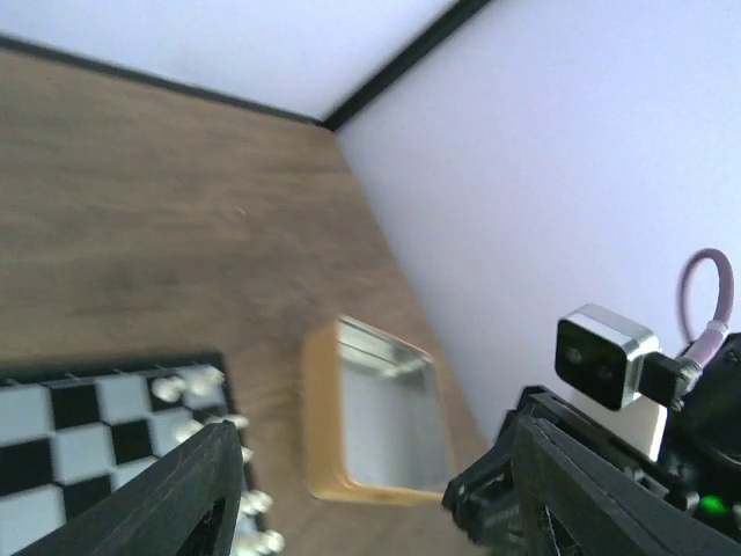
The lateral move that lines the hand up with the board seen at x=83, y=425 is 198 mm left.
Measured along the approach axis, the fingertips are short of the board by 163 mm.
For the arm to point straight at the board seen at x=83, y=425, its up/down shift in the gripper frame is 145 mm down.
